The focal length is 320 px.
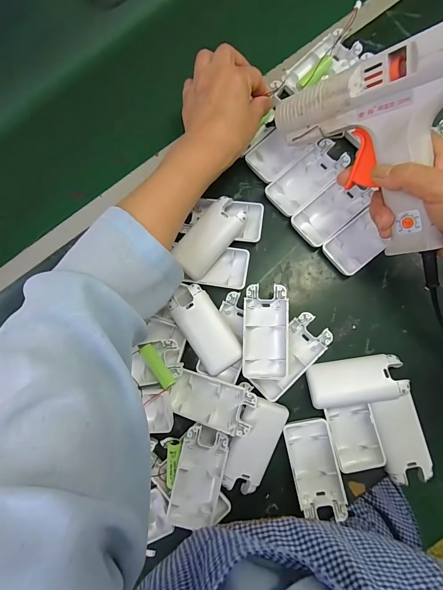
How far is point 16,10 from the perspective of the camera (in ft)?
1.545

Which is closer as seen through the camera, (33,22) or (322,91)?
(322,91)

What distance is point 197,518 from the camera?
312 mm

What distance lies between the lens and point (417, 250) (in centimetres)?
27.3

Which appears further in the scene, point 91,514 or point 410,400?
point 410,400

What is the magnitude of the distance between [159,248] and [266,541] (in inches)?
9.75

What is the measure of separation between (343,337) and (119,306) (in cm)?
23.6

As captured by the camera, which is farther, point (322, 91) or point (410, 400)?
point (410, 400)

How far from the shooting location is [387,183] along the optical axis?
10.29 inches

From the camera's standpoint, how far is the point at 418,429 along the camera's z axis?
0.314 meters

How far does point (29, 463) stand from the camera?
0.160 m

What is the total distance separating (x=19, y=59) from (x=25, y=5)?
0.093 meters

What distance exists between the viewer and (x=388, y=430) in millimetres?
314

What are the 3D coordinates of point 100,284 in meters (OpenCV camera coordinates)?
(-0.084, -0.007, 0.220)

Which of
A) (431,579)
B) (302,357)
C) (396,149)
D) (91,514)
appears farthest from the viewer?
(302,357)

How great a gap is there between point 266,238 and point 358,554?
11.51 inches

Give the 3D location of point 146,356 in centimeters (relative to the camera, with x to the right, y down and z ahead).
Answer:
(-7.7, 6.3, 32.4)

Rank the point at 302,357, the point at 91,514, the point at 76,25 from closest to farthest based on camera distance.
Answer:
the point at 91,514 < the point at 302,357 < the point at 76,25

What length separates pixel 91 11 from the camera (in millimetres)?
459

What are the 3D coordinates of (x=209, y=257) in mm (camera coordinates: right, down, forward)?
(-13, -41, 349)

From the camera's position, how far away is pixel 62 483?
0.158 metres

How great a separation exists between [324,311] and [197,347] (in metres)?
0.143

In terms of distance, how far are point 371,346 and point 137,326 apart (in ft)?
0.808
